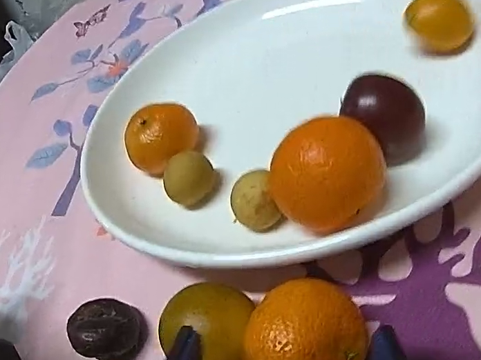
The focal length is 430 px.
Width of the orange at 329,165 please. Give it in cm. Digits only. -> 4.5
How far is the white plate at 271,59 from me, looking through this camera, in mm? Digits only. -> 279
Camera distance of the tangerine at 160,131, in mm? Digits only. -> 215
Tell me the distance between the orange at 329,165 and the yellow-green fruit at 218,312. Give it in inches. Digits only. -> 2.6
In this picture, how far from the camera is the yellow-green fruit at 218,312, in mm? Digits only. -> 145
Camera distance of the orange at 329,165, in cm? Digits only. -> 15.1
